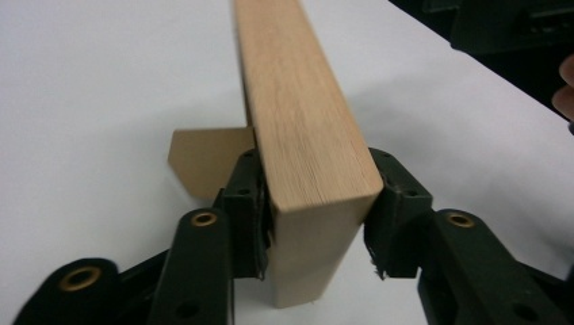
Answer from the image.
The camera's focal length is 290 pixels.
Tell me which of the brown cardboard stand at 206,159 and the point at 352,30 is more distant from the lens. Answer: The point at 352,30.
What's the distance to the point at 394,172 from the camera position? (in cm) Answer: 8.6 cm.
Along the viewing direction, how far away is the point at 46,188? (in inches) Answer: 6.7 in.
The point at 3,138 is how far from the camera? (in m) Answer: 0.181 m.
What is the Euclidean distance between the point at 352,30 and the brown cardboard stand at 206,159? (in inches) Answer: 12.4 in.
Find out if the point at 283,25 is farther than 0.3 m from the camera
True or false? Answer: False.
